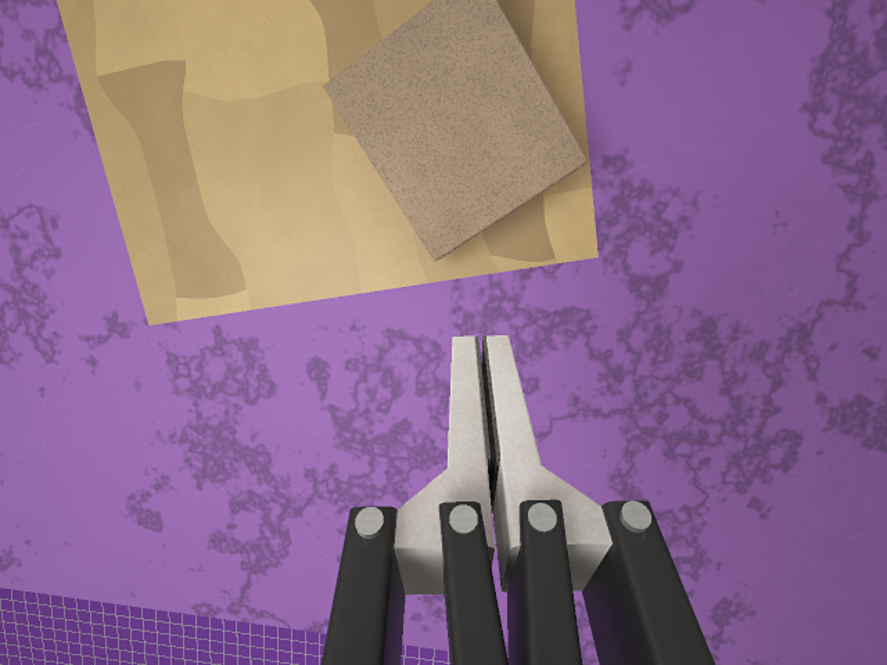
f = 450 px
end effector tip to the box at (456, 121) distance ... 17 cm
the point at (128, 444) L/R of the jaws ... left
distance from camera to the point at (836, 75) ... 25 cm
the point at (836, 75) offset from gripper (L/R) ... right by 21 cm
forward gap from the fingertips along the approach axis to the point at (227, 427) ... 11 cm
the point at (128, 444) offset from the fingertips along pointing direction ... 11 cm
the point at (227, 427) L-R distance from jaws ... left by 16 cm
